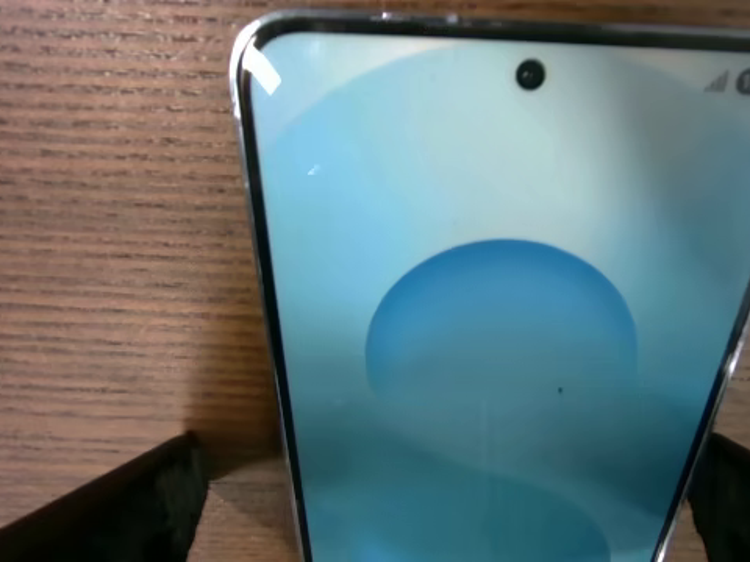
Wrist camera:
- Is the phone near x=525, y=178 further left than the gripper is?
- no
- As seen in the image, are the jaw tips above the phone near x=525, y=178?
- no
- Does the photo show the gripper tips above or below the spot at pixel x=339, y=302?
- below
